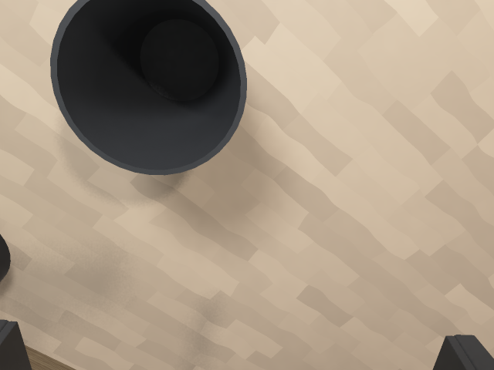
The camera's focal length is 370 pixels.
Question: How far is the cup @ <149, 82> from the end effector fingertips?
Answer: I'd put it at 23 centimeters.

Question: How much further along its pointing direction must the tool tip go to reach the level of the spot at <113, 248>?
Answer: About 22 centimeters along the axis.

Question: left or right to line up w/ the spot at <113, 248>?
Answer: Confirmed: left.

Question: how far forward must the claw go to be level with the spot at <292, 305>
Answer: 22 centimeters or so.

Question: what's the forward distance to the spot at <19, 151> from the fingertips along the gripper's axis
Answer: 22 centimeters in the pointing direction.

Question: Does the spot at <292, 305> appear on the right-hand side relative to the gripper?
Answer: Yes

